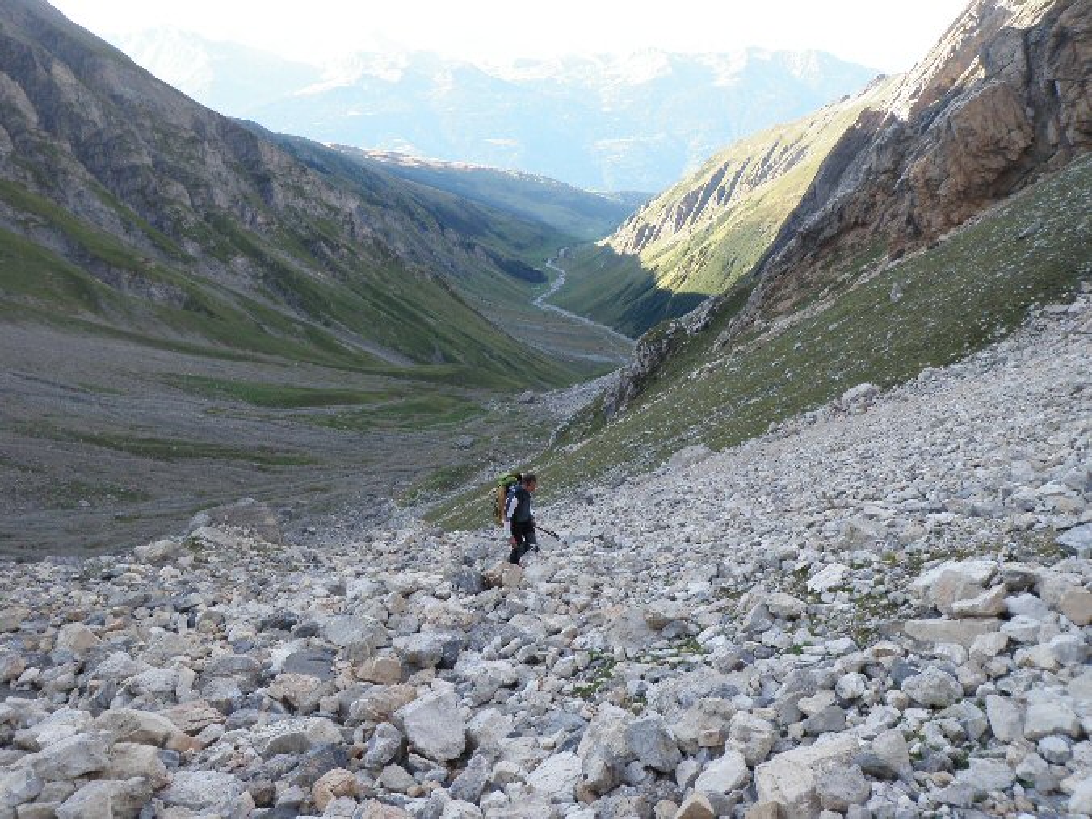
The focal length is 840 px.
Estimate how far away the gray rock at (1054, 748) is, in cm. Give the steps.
Edges: (1037, 750), (1071, 750)
Physical size: about 29.1 cm
Size in the image = 1071 - 1037 = 34 px
Depth = focal length * physical size / size in the image = 840 * 29.1 / 34 = 718.9 cm
